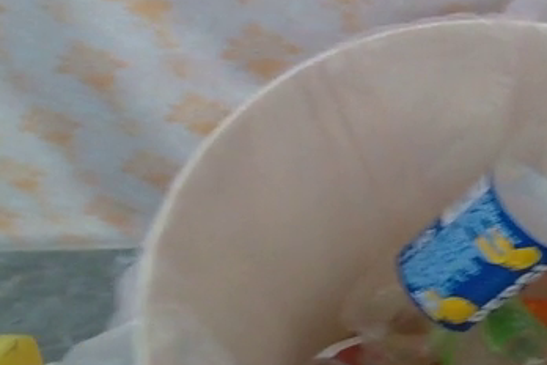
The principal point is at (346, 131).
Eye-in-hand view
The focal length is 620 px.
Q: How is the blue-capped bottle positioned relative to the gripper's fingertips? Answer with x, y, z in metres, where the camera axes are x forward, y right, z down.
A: (0.194, 0.078, 0.012)
